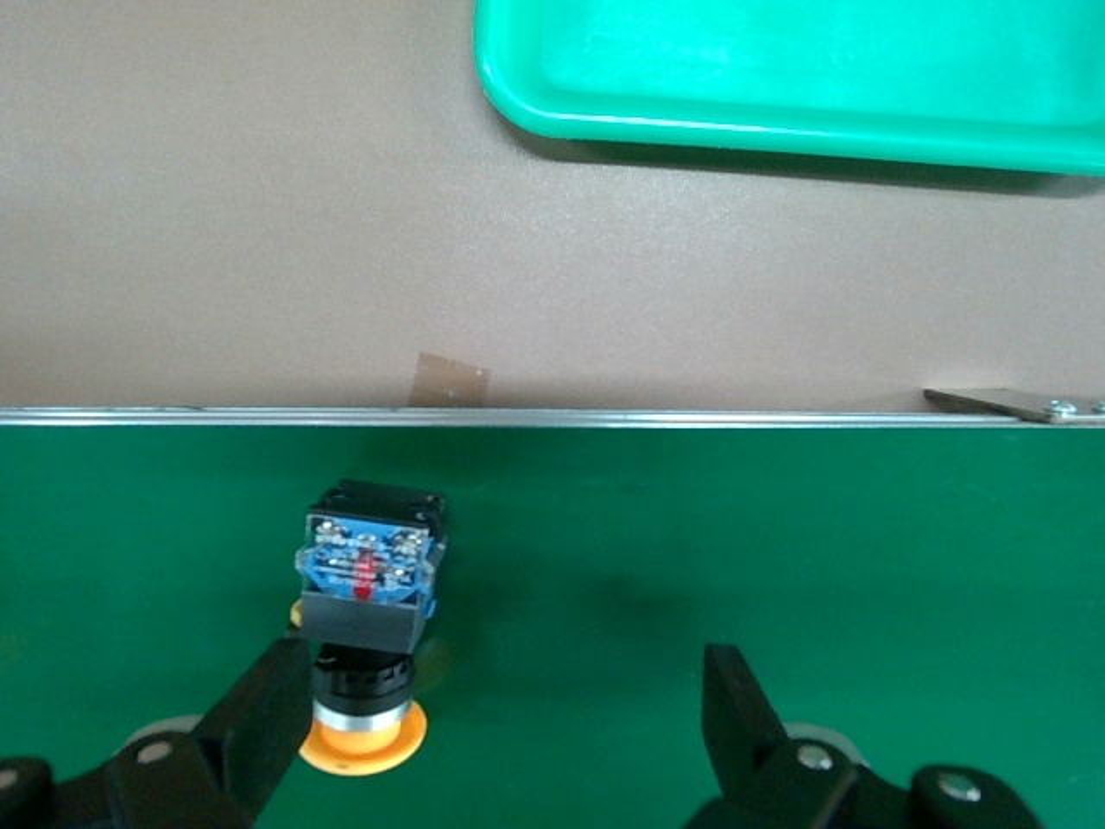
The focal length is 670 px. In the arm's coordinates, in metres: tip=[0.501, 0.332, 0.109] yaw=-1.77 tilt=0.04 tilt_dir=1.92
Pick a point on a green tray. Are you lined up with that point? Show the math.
Green tray: pixel (941, 82)
Going straight down, the gripper lands at: (526, 588)
Gap right in the image ≈ 0.153 m
Gap up in the image ≈ 0.168 m
Image right, in the arm's axes = (cos(yaw), sin(yaw)) = (cos(-1.77), sin(-1.77)) = (-0.198, -0.980)
Image up, in the arm's axes = (-sin(yaw), cos(yaw)) = (0.980, -0.198)
Move = gap right × image right + gap up × image up = 0.153 × (-0.198, -0.980) + 0.168 × (0.980, -0.198) = (0.134, -0.183) m
New position = tip + move = (0.501, 0.332) + (0.134, -0.183) = (0.635, 0.149) m
Length of the move = √(0.134² + (-0.183)²) = 0.227 m
Lined up (within 0.02 m)? 0.227 ≥ 0.02, so no
